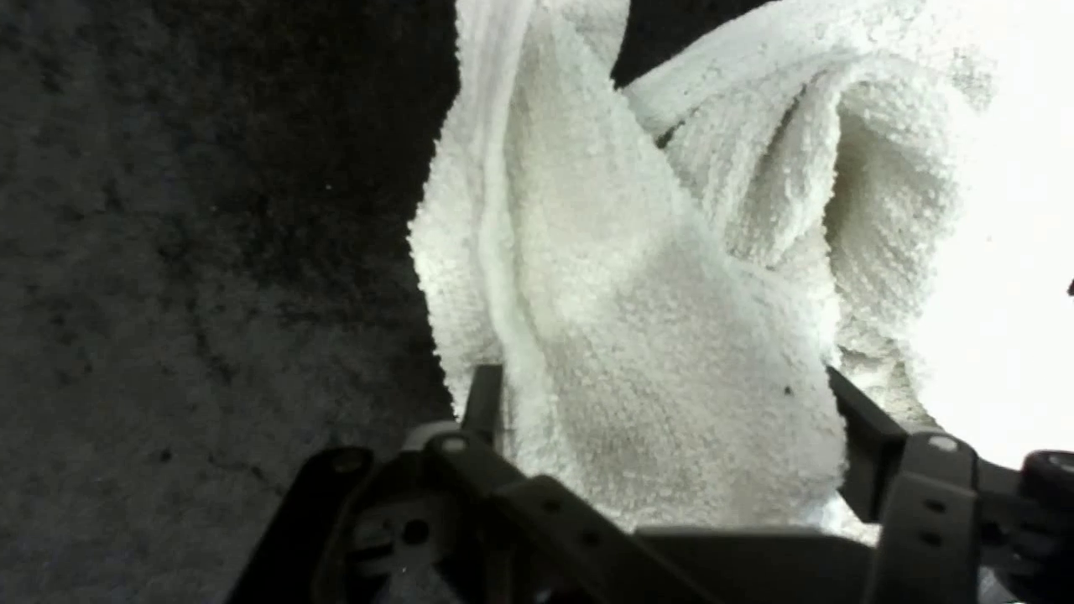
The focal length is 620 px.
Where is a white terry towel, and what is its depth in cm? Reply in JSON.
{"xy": [661, 275], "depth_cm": 14.6}
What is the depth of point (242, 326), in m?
0.168
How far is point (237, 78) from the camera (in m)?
0.149
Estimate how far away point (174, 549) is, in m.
0.184
